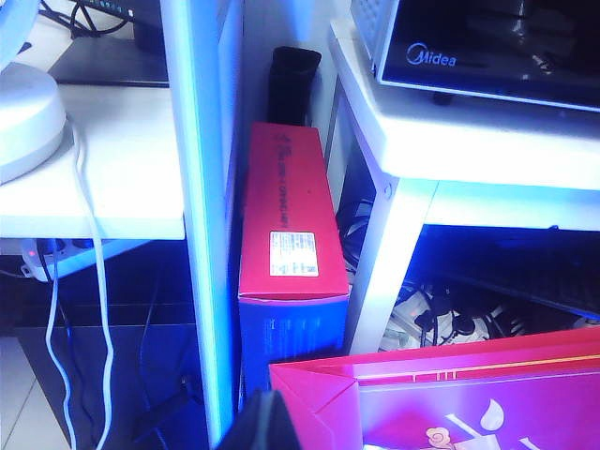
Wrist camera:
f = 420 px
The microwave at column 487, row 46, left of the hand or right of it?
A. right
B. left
A. right
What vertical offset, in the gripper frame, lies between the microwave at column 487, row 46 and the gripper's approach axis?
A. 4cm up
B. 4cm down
A. 4cm up
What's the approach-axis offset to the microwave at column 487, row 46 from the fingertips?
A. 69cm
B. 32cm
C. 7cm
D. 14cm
B. 32cm
